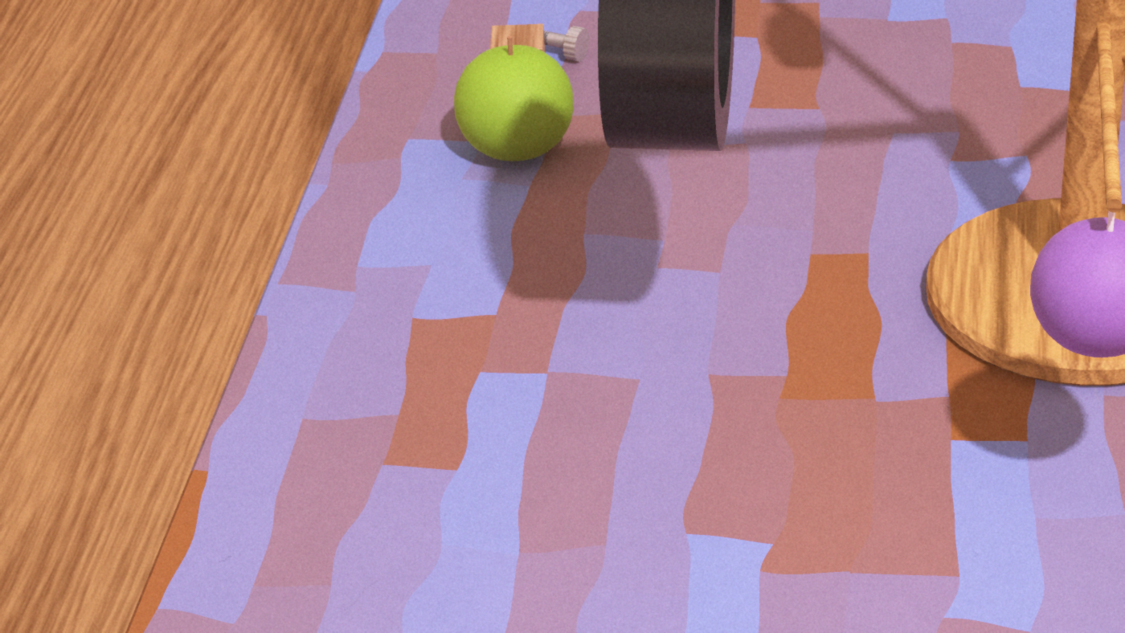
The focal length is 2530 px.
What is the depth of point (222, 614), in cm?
104.8
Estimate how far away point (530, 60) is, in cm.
130.6
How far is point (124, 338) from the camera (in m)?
2.416
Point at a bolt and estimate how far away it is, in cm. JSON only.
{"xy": [570, 42], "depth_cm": 140.7}
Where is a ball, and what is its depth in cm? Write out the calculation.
Position in the image: (1083, 287)
Opposite edges: (1077, 222), (1077, 353)
Span in pixels = 353 − 222 = 131 px
Real span ≈ 5.2 cm
Depth = focal length × real span ÷ span in pixels = 2530 × 5.2 ÷ 131 = 100.4 cm
